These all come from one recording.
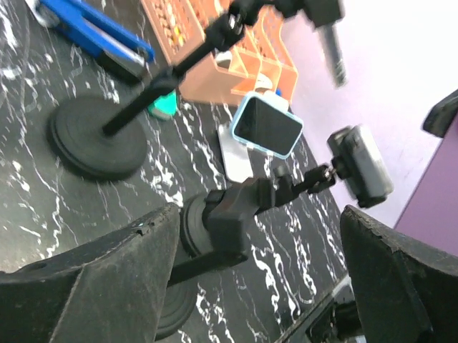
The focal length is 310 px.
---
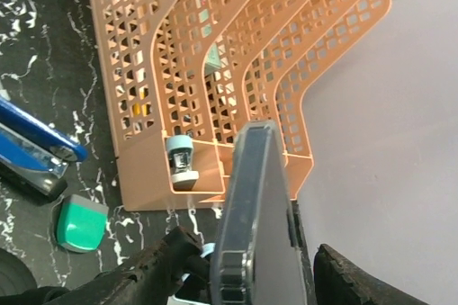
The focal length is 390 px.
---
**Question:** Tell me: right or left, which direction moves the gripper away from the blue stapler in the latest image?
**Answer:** Right.

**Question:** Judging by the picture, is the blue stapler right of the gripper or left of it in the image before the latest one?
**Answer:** Left.

